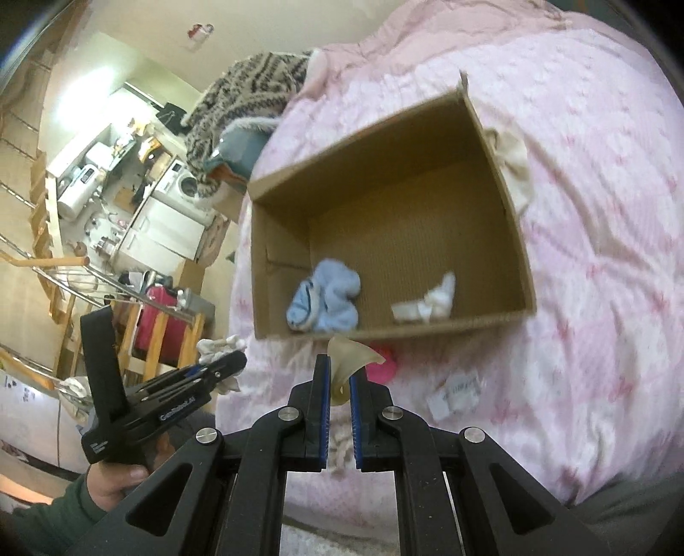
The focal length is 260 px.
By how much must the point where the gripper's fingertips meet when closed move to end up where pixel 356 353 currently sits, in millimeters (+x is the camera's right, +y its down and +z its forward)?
(7, -7, 3)

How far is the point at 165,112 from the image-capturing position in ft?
6.75

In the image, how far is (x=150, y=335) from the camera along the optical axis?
4.978 ft

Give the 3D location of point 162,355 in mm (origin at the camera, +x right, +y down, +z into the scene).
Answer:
(-1222, 407, 1481)

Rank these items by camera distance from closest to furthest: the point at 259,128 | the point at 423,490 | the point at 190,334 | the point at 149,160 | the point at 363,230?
the point at 423,490 < the point at 363,230 < the point at 259,128 < the point at 190,334 < the point at 149,160

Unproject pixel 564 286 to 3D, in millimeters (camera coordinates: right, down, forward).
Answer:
(213, -9, 182)

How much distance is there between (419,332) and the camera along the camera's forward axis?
18.2 cm

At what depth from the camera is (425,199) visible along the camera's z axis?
279 millimetres

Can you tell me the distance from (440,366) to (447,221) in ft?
0.50

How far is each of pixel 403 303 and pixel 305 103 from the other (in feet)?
2.64

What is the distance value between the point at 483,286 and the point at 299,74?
3.390ft

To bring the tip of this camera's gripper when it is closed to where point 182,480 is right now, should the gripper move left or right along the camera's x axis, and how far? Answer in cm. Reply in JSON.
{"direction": "left", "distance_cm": 4.4}

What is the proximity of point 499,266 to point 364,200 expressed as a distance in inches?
7.50

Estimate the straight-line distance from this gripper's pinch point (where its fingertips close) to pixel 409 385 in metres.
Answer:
0.15

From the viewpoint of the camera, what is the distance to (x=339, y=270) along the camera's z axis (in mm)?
327

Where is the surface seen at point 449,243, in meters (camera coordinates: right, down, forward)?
(0.118, -0.056, 0.261)

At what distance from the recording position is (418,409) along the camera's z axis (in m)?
0.23

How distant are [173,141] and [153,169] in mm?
425

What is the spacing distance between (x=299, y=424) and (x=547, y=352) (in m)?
0.21

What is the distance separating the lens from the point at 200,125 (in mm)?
814

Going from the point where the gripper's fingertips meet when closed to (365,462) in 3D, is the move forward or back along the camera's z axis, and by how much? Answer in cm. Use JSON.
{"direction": "back", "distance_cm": 6.4}

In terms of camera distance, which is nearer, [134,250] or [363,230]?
[363,230]

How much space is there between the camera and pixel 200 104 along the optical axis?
33.90 inches

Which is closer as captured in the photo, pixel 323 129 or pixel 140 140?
pixel 323 129

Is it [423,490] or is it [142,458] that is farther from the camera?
[142,458]

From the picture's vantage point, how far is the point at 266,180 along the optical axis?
1.131 feet

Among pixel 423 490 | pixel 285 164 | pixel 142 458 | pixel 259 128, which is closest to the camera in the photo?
pixel 423 490
